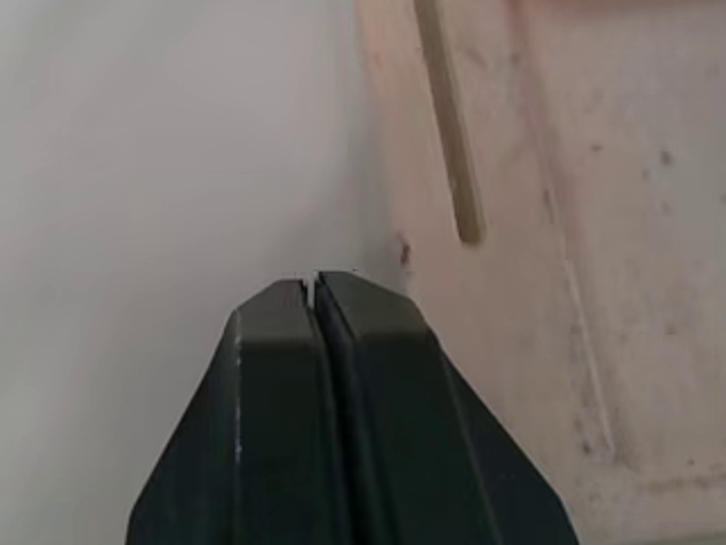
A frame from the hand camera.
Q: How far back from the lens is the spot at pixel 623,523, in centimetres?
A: 9.8 centimetres.
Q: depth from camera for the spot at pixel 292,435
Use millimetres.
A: 66 millimetres.
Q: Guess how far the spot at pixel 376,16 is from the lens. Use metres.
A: 0.123 metres.
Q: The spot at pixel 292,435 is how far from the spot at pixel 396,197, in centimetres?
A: 5.0 centimetres.
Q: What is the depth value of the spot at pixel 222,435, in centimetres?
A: 6.7 centimetres.
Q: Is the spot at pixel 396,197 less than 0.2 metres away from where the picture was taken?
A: Yes.
